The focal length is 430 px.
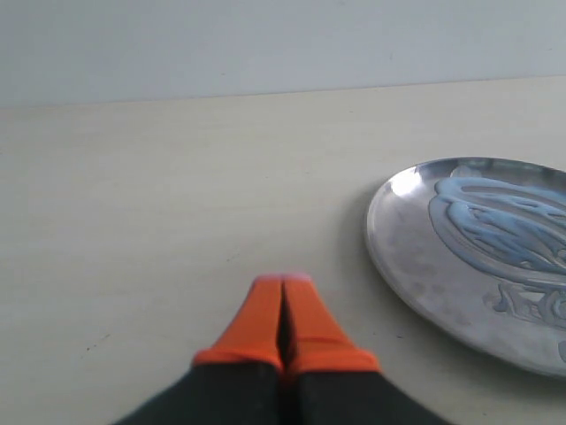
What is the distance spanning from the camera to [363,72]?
2.092 feet

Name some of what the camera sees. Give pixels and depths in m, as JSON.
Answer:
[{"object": "plate", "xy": [425, 266], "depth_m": 0.347}]

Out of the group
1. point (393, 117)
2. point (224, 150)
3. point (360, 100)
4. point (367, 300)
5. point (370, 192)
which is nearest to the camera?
point (367, 300)

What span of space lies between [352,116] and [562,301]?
33.4cm

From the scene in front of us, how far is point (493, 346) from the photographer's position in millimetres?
283

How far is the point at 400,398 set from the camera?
0.07 m

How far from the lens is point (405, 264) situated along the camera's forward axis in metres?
0.35

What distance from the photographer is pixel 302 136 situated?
53.5 cm

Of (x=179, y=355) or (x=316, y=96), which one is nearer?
(x=179, y=355)

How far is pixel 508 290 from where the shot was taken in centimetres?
32.5

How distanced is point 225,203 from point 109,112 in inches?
10.83

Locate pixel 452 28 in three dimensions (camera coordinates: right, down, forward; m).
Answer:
(0.238, -0.227, 0.613)

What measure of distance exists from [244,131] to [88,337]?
0.31 metres

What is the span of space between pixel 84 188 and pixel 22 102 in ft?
0.84

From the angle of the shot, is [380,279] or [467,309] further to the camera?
[380,279]

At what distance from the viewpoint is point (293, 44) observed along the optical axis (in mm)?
601

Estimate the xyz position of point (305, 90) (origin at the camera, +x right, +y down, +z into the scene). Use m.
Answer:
(0.035, -0.150, 0.645)

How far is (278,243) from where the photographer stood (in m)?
0.38
